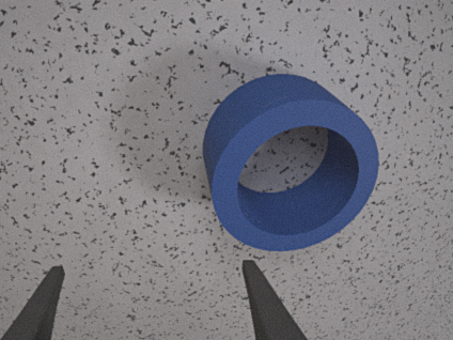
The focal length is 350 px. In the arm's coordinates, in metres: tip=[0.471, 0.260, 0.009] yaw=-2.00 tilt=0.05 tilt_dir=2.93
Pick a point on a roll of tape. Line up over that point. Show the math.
Roll of tape: pixel (307, 200)
Where the gripper would land: (154, 147)
Error right in the picture ≈ 0.106 m
Error up in the picture ≈ -0.033 m
Picture right, in the arm's axes = (cos(yaw), sin(yaw)) = (cos(-2.00), sin(-2.00)) = (-0.416, -0.909)
Picture up, in the arm's axes = (-sin(yaw), cos(yaw)) = (0.909, -0.416)
Move = error right × picture right + error up × picture up = 0.106 × (-0.416, -0.909) + (-0.033) × (0.909, -0.416) = (-0.074, -0.083) m
New position = tip + move = (0.471, 0.260) + (-0.074, -0.083) = (0.397, 0.177) m
Distance to move = √((-0.074)² + (-0.083)²) = 0.111 m
Lined up before the move (within 0.02 m)? 0.111 ≥ 0.02, so no
